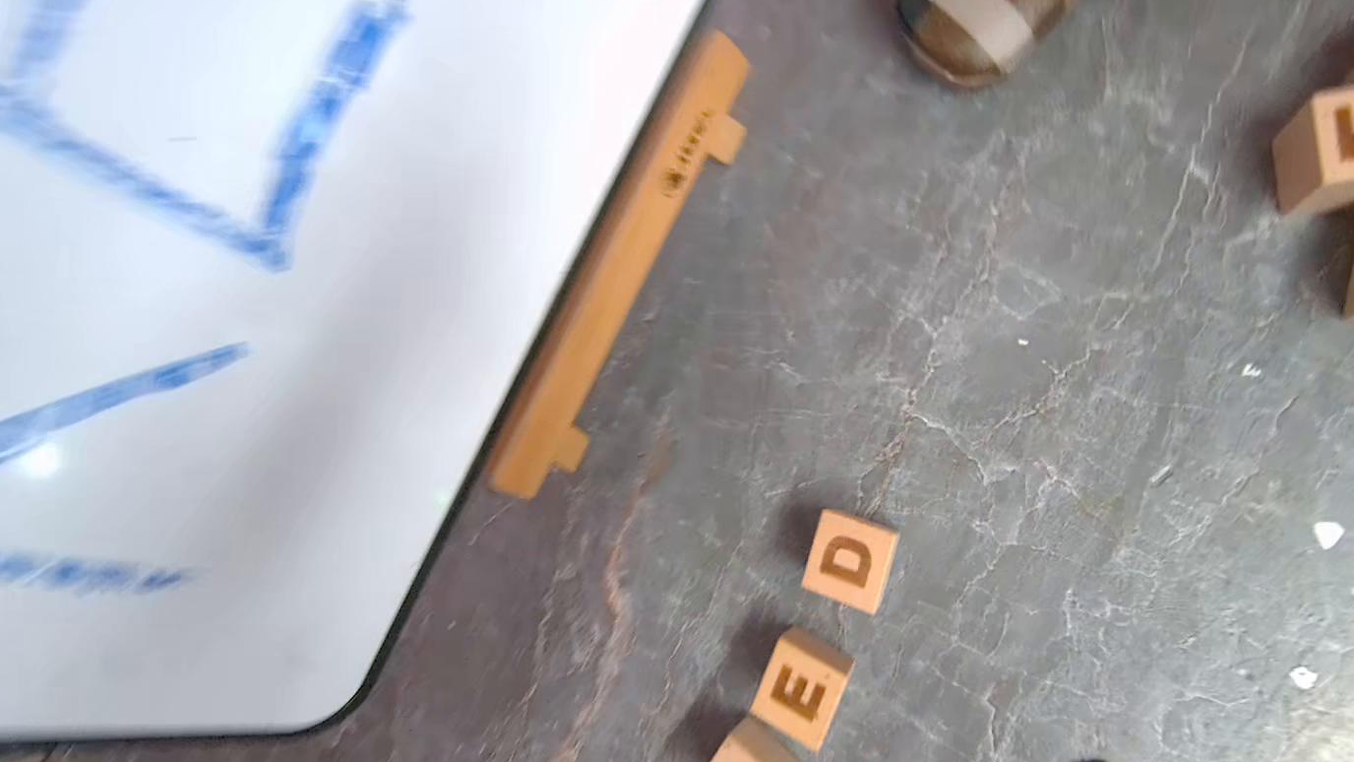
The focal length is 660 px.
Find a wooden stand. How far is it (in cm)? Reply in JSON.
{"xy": [692, 134], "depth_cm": 26.9}
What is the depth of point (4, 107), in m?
0.164
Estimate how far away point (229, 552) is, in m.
0.233
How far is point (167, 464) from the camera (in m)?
0.212
